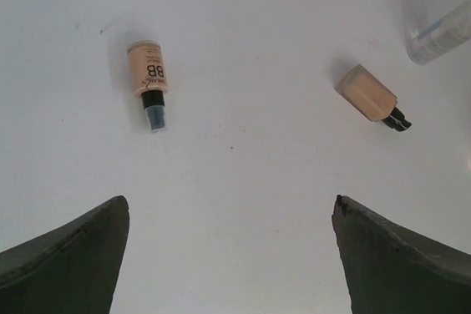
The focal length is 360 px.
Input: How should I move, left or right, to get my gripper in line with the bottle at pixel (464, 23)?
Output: It's right for the bottle at pixel (464, 23).
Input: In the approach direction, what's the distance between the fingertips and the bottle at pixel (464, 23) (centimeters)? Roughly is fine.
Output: Around 30cm forward.
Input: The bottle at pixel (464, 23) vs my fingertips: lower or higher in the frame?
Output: The bottle at pixel (464, 23) is higher in the frame.
